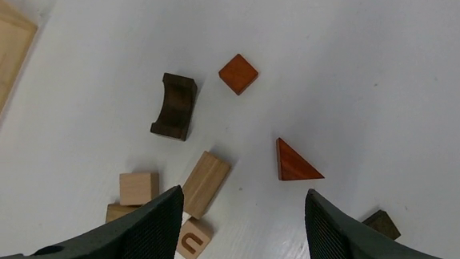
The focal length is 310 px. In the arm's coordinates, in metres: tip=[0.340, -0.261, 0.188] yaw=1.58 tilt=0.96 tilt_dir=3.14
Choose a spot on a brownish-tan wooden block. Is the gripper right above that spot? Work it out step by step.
Brownish-tan wooden block: pixel (139, 188)
Going straight down, the gripper lands at: (245, 188)
Gap right in the image ≈ -0.102 m
Gap up in the image ≈ 0.000 m
Image right, in the arm's axes = (cos(yaw), sin(yaw)) = (cos(1.58), sin(1.58)) = (-0.009, 1.000)
Image up, in the arm's axes = (-sin(yaw), cos(yaw)) = (-1.000, -0.009)
Move = gap right × image right + gap up × image up = -0.102 × (-0.009, 1.000) + 0.000 × (-1.000, -0.009) = (0.001, -0.102) m
Goal = tip + move = (0.340, -0.261) + (0.001, -0.102) = (0.341, -0.363) m
Length of the move = √(0.001² + (-0.102)²) = 0.102 m
Lined up (within 0.02 m)? 0.102 ≥ 0.02, so no
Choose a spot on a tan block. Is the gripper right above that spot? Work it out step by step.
Tan block: pixel (196, 235)
Going straight down, the gripper lands at: (245, 188)
Gap right in the image ≈ -0.045 m
Gap up in the image ≈ -0.044 m
Image right, in the arm's axes = (cos(yaw), sin(yaw)) = (cos(1.58), sin(1.58)) = (-0.009, 1.000)
Image up, in the arm's axes = (-sin(yaw), cos(yaw)) = (-1.000, -0.009)
Move = gap right × image right + gap up × image up = -0.045 × (-0.009, 1.000) + (-0.044) × (-1.000, -0.009) = (0.044, -0.045) m
Goal = tip + move = (0.340, -0.261) + (0.044, -0.045) = (0.384, -0.306) m
Length of the move = √(0.044² + (-0.045)²) = 0.063 m
Lined up (within 0.02 m)? 0.063 ≥ 0.02, so no
